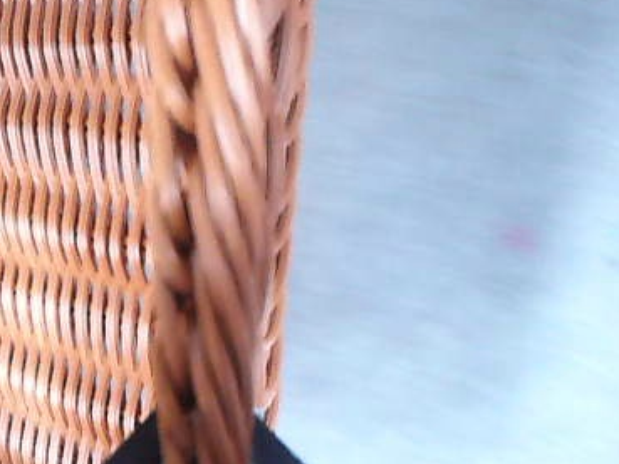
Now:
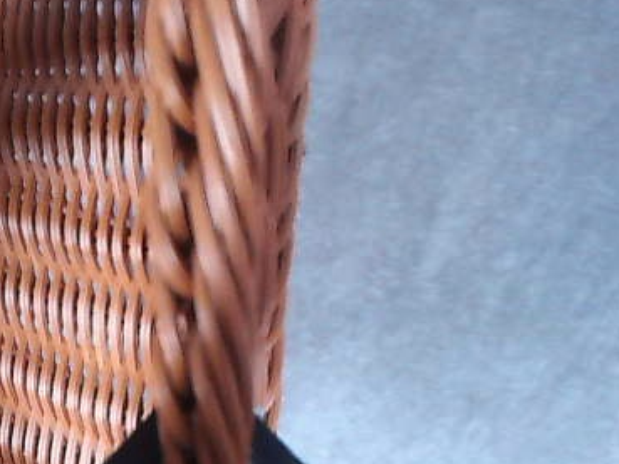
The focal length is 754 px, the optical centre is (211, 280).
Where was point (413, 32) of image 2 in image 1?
hidden
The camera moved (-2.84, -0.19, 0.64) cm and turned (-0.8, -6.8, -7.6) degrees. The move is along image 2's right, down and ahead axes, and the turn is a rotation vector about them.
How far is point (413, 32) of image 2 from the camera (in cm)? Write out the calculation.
In image 1: hidden, so can't triangulate
Estimated depth ≈ 28.7 cm
